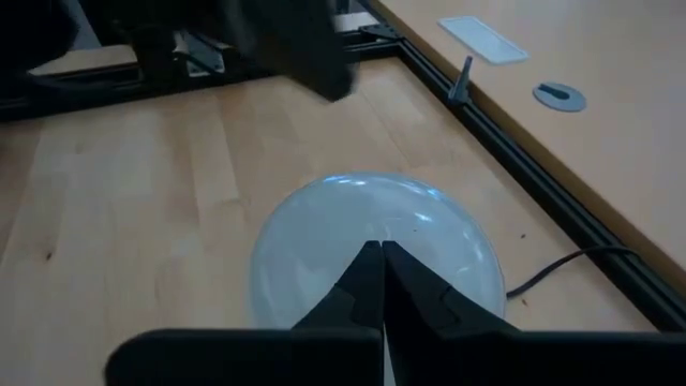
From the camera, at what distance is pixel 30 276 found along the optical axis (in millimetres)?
298

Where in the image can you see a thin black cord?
[543,272]

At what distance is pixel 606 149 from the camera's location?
1.400ft

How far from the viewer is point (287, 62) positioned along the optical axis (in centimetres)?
9.4

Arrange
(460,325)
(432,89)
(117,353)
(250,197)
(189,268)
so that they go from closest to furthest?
1. (117,353)
2. (460,325)
3. (189,268)
4. (250,197)
5. (432,89)

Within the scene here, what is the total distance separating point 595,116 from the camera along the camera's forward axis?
1.546 feet

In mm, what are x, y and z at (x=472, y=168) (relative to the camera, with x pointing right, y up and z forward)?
(141, 31, 399)

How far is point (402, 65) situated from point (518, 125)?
0.633 ft

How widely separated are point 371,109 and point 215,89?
0.705 feet

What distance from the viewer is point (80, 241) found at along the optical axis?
0.321 m

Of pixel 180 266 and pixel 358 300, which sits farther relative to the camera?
pixel 180 266

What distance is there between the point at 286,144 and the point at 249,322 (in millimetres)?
211

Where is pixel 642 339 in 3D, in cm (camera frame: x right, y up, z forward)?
(3.1, -1.5, 3.6)

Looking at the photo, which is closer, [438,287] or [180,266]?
[438,287]

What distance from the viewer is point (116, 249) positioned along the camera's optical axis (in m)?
0.317

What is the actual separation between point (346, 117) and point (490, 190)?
19.5 cm

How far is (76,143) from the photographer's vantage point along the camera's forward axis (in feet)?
1.326

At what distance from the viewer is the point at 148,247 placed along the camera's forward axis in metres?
0.320
